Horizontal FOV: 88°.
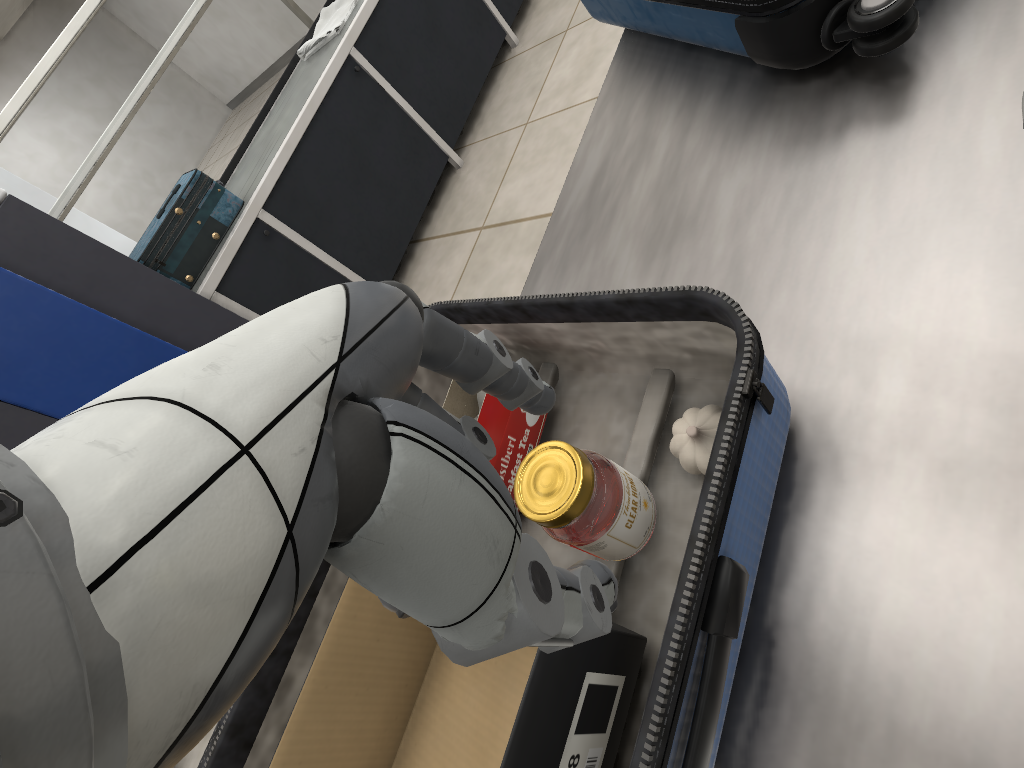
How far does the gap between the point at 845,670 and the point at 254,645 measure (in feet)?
1.21

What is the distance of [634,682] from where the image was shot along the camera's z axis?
363mm

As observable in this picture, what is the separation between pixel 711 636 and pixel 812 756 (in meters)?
0.12

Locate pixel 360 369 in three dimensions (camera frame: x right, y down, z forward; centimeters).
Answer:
(-2.7, -0.3, 9.5)

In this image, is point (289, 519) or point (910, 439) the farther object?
point (910, 439)

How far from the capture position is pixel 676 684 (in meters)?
0.26

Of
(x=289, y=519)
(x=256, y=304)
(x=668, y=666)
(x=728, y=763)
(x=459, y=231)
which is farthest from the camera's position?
(x=459, y=231)

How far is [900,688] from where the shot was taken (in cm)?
29.7

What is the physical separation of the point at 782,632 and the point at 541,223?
1921 millimetres

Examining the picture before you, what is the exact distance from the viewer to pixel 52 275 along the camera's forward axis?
5.291 feet

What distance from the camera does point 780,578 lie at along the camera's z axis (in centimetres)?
35.6

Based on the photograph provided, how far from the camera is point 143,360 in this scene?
170.1cm

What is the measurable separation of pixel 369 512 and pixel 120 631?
0.123 ft

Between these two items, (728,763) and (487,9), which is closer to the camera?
(728,763)

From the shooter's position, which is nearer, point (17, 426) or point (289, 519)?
point (289, 519)

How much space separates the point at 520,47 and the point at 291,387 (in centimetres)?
340.0

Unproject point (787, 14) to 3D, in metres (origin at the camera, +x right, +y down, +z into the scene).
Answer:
(0.246, -0.329, 0.472)

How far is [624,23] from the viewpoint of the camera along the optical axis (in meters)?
0.73

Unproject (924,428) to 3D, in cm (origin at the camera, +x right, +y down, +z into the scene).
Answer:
(26.6, 2.9, 34.2)

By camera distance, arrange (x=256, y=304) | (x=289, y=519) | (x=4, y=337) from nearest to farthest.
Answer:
(x=289, y=519)
(x=4, y=337)
(x=256, y=304)

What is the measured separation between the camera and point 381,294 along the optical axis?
0.12 m

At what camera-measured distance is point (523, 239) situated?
2.12 meters

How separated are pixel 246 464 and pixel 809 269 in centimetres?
47.7
